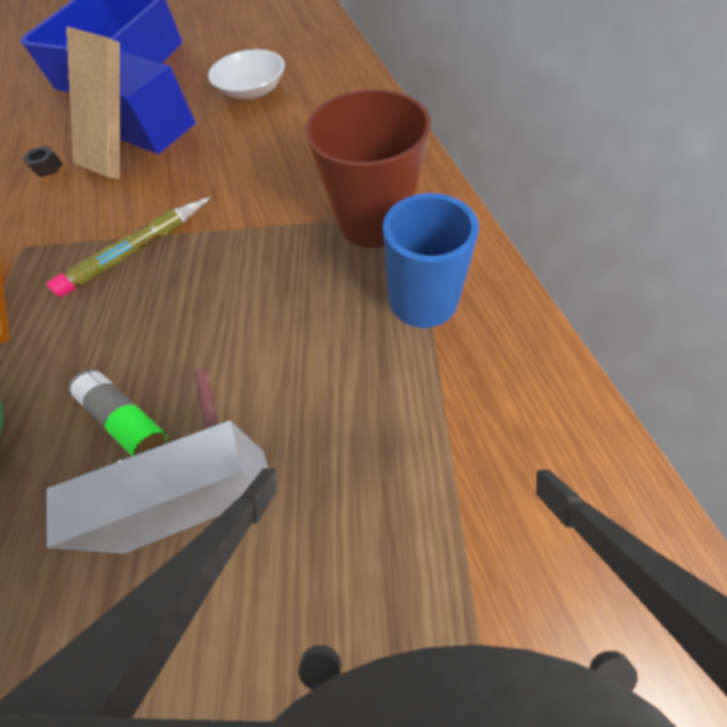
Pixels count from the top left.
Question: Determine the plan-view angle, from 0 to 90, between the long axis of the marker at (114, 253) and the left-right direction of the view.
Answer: 42°

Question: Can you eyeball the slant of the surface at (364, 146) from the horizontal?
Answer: 81°

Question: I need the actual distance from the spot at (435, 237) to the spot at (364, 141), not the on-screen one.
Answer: 0.104 m

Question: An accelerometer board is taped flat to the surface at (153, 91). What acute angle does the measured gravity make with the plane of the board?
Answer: 1°

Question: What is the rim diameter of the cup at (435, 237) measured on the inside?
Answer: 0.046 m

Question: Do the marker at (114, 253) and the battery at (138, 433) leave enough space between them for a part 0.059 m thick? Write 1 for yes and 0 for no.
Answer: 1

